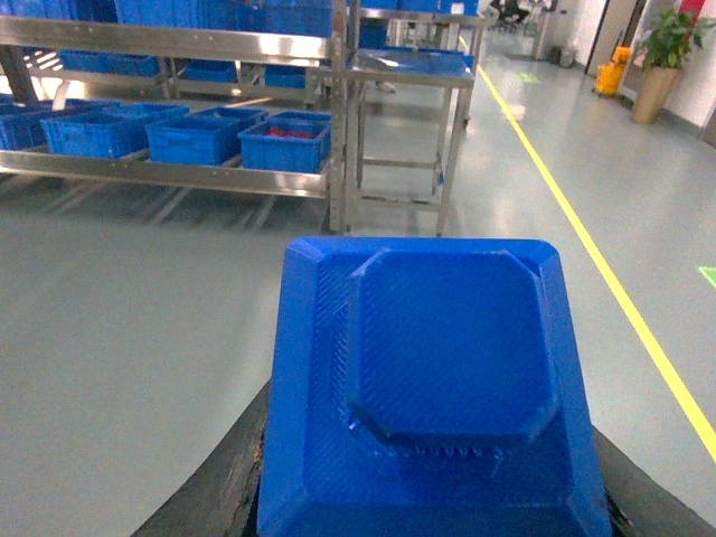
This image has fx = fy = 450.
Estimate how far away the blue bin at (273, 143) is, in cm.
209.5
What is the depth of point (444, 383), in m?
0.061
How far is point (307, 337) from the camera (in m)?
0.067
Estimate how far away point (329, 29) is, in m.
2.064
